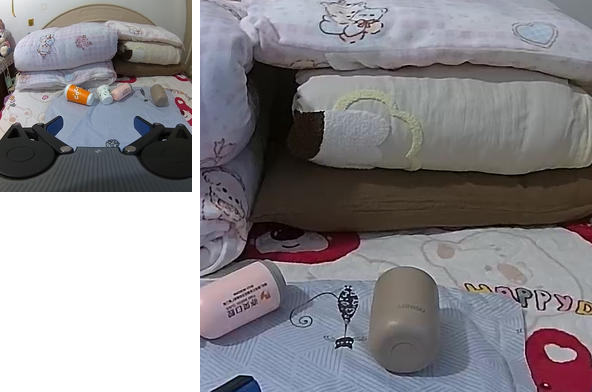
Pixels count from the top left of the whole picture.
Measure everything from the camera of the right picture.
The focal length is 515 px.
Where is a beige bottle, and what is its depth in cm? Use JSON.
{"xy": [403, 319], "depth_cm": 51.5}
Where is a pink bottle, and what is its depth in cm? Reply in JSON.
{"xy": [235, 299], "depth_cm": 54.8}
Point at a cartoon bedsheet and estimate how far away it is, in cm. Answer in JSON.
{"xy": [570, 310], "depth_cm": 69.7}
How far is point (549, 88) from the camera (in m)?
0.771
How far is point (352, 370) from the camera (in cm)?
54.0
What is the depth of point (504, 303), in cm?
68.4
